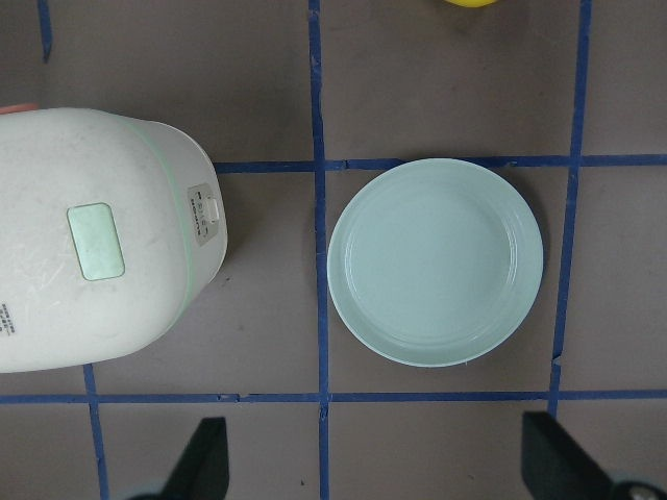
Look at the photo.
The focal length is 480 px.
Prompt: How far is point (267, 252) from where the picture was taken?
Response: ~0.476 m

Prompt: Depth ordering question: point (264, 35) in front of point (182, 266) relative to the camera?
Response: no

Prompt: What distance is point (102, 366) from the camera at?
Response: ~0.505 m

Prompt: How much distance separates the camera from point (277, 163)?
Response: ~0.457 m

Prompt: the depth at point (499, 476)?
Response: ~0.524 m

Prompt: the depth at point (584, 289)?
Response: ~0.477 m

